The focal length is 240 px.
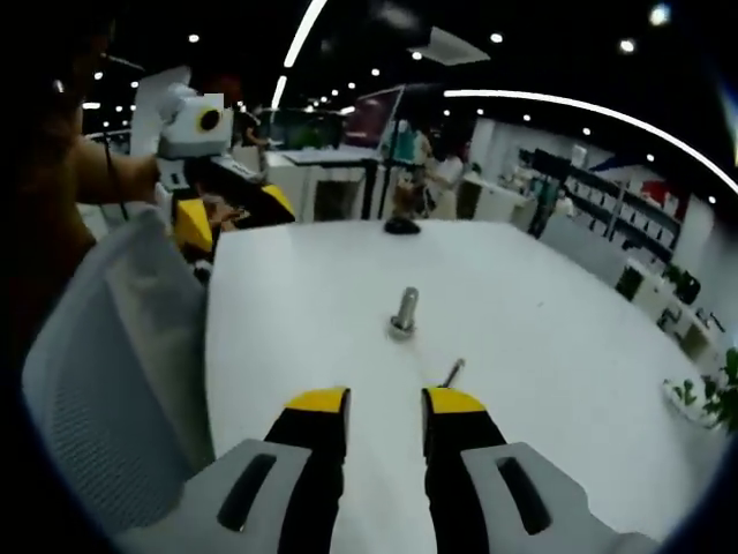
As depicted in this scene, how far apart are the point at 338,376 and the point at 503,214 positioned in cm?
301.3

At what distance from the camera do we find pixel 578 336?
0.355 meters

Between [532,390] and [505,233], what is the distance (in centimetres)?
79.8

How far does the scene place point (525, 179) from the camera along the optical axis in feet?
9.305

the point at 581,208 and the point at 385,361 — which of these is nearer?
the point at 385,361

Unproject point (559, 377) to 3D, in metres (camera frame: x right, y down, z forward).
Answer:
(0.268, 0.142, 0.265)

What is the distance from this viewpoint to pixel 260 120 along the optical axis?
3.476 m

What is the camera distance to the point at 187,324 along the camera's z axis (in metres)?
0.260

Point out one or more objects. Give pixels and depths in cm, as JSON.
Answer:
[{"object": "small upright steel bolt", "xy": [405, 314], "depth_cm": 29.4}]

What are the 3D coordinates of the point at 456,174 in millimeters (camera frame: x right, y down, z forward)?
(670, -907, 1869)

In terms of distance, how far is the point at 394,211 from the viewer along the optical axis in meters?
2.337

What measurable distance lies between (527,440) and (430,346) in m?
0.174

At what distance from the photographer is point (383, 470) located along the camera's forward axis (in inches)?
6.37

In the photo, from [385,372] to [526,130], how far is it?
4.747m

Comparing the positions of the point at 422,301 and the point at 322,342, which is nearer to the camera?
the point at 322,342

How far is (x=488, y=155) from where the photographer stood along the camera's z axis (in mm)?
3758

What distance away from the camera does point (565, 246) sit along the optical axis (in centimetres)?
83.0
